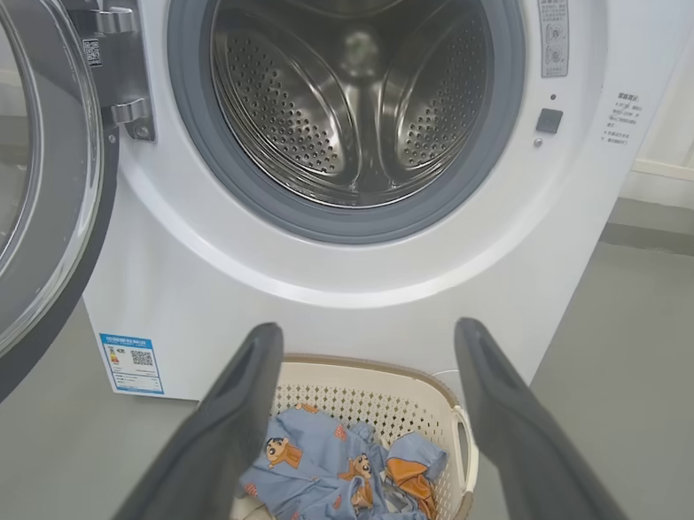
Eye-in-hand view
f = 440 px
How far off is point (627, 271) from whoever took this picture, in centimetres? approx. 111.1 cm
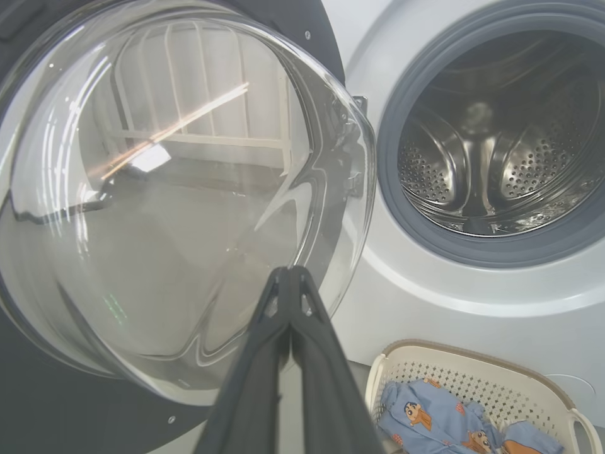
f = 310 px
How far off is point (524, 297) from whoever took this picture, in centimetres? approx. 45.8 cm
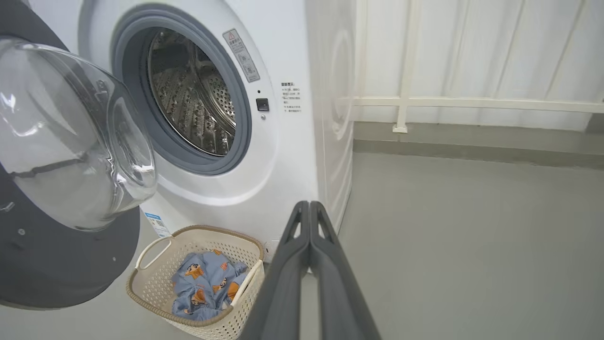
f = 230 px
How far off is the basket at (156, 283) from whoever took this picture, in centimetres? approx. 55.8 cm
